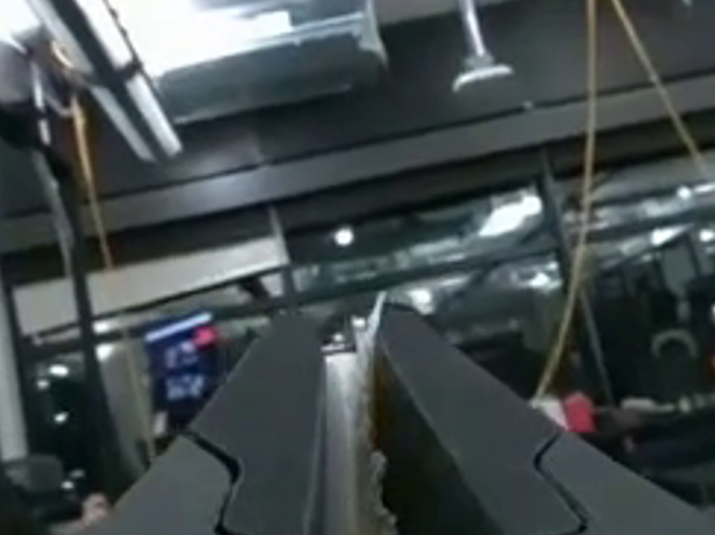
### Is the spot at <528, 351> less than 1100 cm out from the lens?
Yes

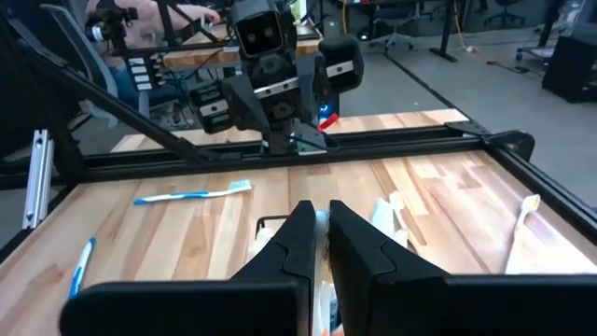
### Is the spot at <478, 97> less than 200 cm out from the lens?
No

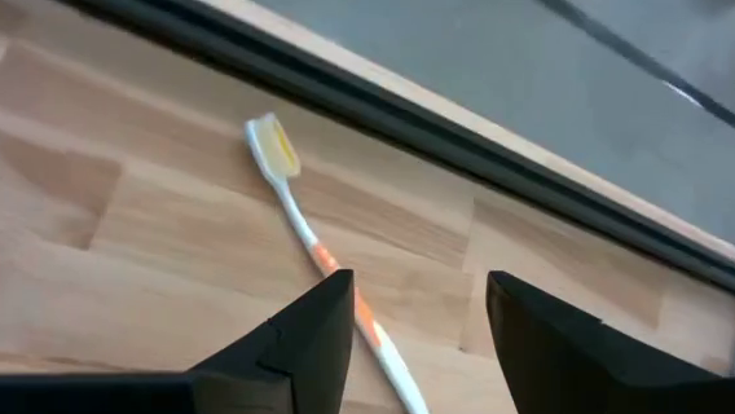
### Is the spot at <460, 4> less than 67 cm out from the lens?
No

